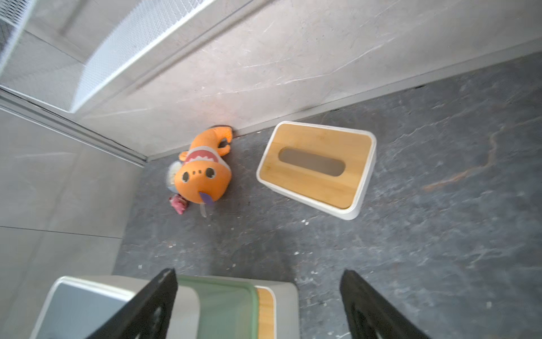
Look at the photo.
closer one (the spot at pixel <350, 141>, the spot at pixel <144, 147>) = spot at pixel <350, 141>
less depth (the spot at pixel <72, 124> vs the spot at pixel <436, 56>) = spot at pixel <436, 56>
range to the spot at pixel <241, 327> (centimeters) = 22
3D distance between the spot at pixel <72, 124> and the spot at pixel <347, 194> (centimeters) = 80
